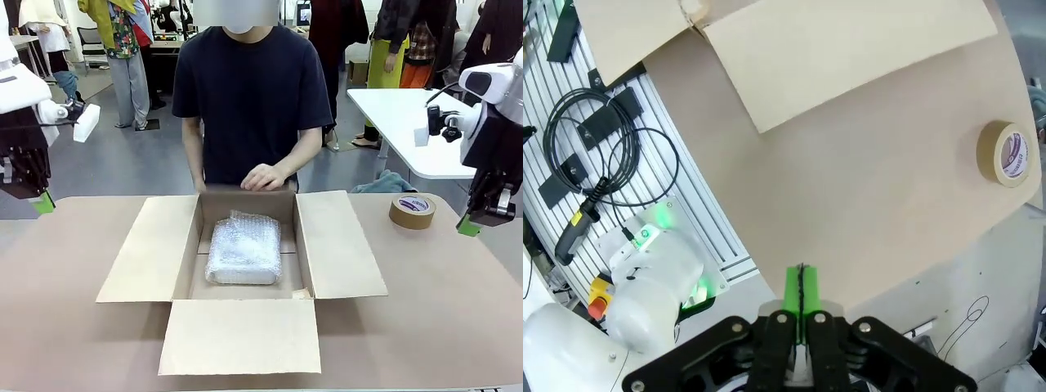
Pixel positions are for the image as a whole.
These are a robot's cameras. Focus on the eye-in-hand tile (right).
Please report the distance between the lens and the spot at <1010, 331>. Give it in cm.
195.6

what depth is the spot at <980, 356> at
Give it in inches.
78.5

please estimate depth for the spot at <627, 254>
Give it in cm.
54.0

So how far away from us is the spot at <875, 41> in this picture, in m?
0.257

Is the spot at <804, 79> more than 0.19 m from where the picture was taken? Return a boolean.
True

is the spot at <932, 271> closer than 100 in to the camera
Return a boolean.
True

